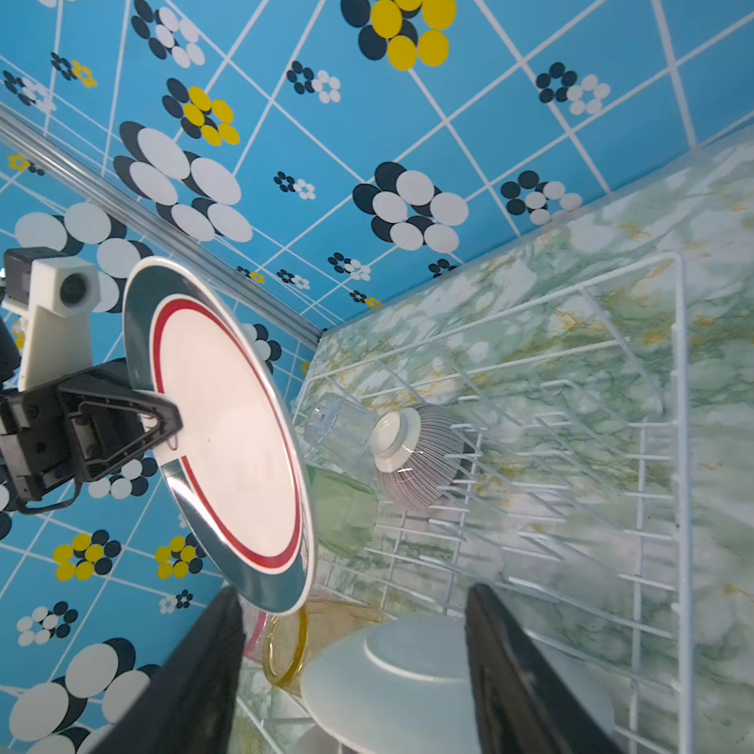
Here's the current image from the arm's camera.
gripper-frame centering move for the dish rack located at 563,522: right 17 centimeters and down 17 centimeters
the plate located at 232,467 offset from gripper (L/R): left 7 centimeters
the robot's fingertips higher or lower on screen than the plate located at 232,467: lower
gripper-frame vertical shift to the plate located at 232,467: down 7 centimeters
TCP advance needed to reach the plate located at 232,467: 13 centimeters
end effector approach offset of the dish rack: 19 centimeters
